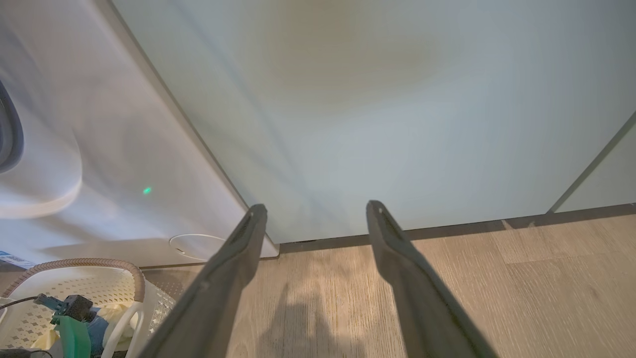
**Question:** Which is closest to the camera between the pale cabinet panel at 372,100 and the white washer at 115,149?
**Answer:** The pale cabinet panel is nearer the lens.

**Question:** Which one is deeper in the image, the point at 434,252 or the point at 489,158?
**Answer:** I'd go with the point at 434,252.

**Question:** Say how far the pale cabinet panel at 372,100 is from the point at 489,158.
**Answer:** Straight line: 0.154 metres.

